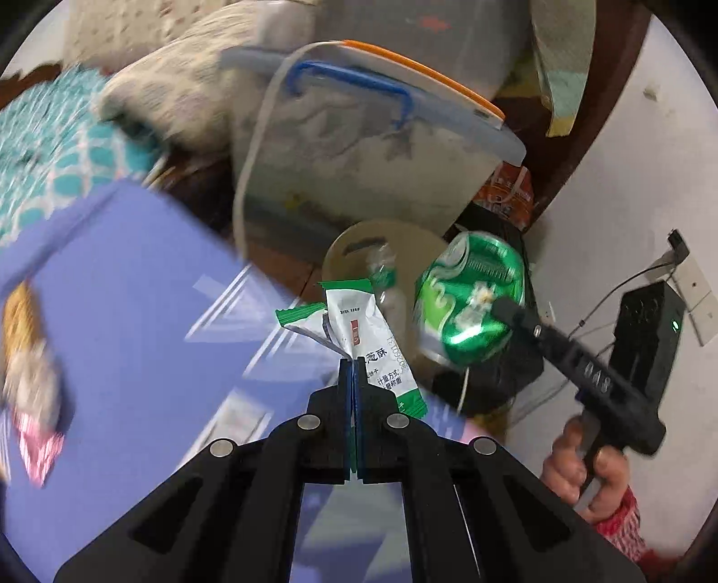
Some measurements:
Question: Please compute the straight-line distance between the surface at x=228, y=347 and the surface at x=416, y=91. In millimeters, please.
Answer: 318

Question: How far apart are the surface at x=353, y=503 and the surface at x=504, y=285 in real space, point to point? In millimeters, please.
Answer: 189

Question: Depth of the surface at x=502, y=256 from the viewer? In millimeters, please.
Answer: 186

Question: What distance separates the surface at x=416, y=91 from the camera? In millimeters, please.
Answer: 246

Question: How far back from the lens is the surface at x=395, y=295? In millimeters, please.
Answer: 391

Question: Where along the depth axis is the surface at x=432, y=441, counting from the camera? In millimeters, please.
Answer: 66

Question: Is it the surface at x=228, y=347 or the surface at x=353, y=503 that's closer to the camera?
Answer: surface at x=353, y=503

